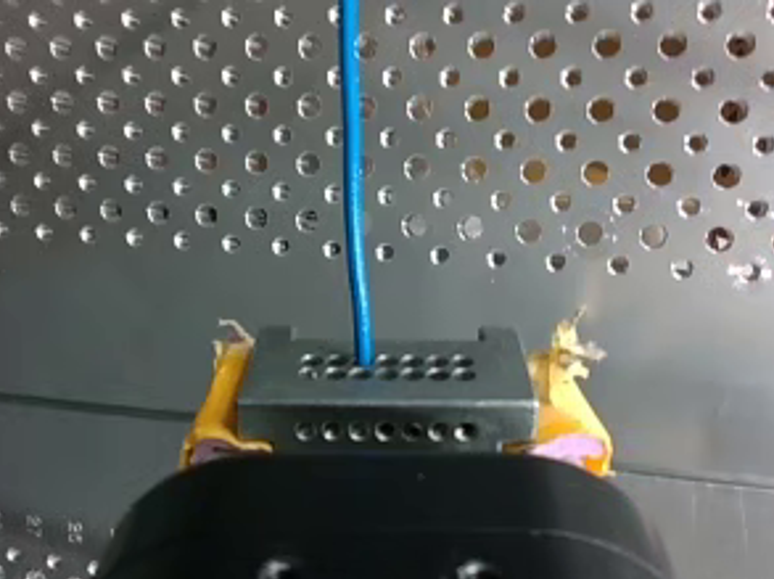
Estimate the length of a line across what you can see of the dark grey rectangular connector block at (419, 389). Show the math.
Real span ≈ 4.1 cm
Opposite edges: (241, 389), (532, 389)
Apparent span = 532 - 241 = 291 px
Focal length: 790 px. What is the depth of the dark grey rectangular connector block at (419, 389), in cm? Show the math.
Distance = focal length · real span / apparent span = 790 · 4.1 / 291 = 11.1 cm
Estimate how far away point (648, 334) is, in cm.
26.7
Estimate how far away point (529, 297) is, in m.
0.28
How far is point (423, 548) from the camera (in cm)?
7.6
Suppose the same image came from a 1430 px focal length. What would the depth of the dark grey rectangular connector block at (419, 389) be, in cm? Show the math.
Distance = focal length · real span / apparent span = 1430 · 4.1 / 291 = 20.1 cm
